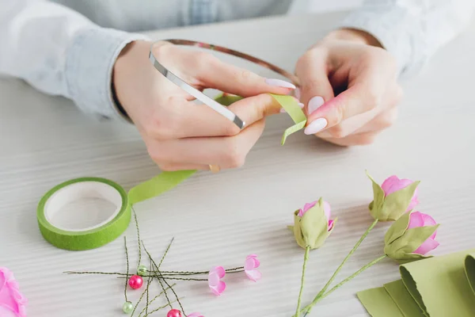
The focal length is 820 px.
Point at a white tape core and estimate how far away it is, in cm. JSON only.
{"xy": [82, 206], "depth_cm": 61.4}
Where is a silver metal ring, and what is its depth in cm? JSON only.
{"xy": [203, 96], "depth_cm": 55.2}
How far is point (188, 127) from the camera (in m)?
0.597
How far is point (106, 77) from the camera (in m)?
0.653
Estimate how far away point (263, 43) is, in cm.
80.1
